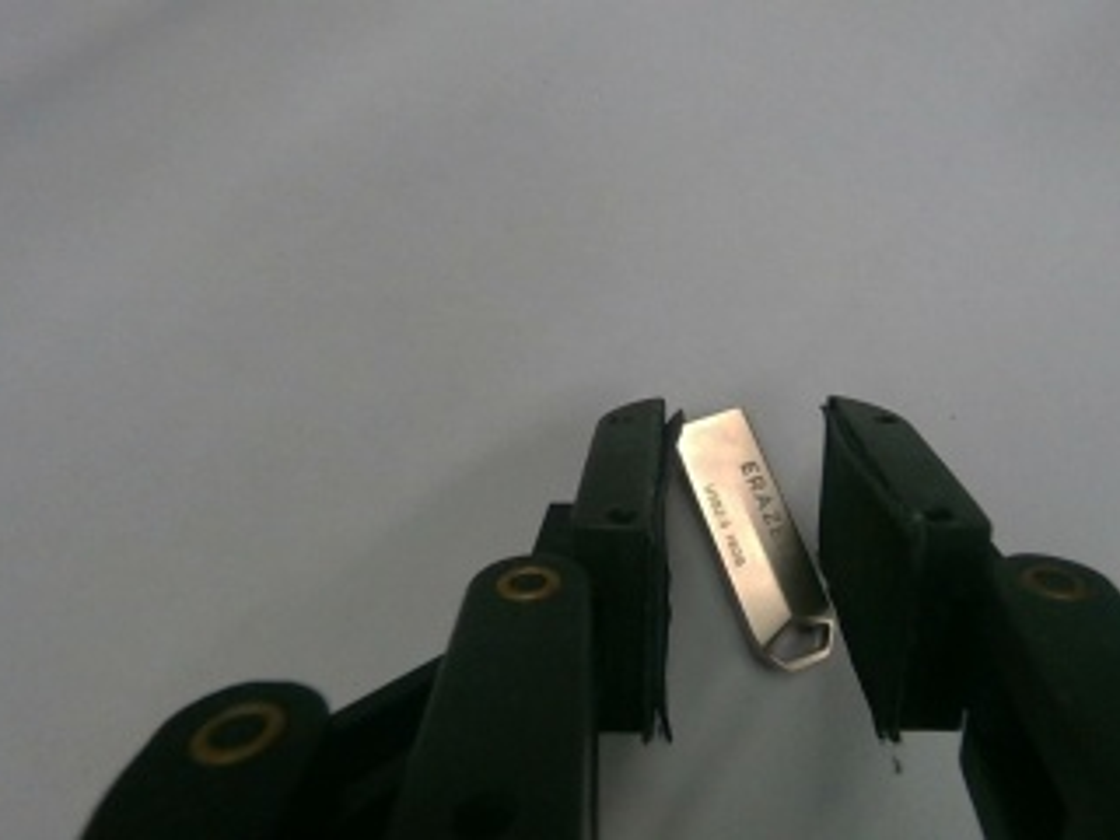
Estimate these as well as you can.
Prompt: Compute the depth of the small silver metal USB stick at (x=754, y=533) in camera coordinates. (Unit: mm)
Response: 112 mm

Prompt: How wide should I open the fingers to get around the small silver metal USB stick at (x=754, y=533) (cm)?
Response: 1.2 cm

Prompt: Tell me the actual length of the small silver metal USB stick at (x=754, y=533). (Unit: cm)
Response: 3.9 cm

